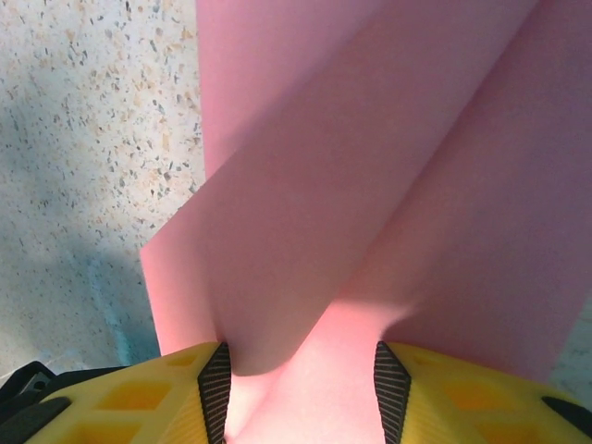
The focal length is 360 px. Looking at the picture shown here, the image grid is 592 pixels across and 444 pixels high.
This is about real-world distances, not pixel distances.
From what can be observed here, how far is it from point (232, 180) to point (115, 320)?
0.14 meters

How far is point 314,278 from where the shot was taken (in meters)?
0.09

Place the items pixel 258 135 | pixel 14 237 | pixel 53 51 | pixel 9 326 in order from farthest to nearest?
pixel 9 326 → pixel 14 237 → pixel 53 51 → pixel 258 135

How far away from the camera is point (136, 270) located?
6.02 inches

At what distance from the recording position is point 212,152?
0.335ft

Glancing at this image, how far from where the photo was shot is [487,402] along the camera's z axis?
6.5 centimetres

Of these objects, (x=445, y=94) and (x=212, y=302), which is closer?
(x=445, y=94)

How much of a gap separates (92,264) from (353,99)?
0.518 feet

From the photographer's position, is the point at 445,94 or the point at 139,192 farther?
the point at 139,192

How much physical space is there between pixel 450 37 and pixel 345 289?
0.182 feet

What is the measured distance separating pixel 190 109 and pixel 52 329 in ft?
0.74

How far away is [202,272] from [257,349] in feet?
0.08

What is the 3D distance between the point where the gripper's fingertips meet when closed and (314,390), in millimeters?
18

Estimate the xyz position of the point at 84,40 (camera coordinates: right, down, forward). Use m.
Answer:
(-0.072, -0.063, 0.122)

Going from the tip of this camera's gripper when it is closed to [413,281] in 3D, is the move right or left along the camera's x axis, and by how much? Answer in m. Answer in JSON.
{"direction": "right", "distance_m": 0.023}

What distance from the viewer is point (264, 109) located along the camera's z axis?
0.09 metres

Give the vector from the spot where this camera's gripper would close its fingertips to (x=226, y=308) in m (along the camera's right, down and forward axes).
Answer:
(-0.020, -0.013, 0.000)

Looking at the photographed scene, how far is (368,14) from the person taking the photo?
0.217 ft

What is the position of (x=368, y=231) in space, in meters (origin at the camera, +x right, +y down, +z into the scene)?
(0.015, 0.001, 0.079)

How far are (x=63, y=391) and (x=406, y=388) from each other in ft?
0.21

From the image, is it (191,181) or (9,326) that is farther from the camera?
(9,326)

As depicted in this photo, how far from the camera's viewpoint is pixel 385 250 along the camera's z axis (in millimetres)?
78

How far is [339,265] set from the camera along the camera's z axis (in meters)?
0.09

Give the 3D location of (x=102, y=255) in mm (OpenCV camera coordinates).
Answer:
(-91, 14, 167)

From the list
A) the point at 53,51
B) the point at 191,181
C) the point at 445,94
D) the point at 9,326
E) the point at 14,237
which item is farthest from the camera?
the point at 9,326

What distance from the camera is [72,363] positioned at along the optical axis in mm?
246

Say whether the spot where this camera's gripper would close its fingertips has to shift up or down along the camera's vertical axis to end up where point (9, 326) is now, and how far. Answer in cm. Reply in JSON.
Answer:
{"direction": "down", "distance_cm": 5.5}
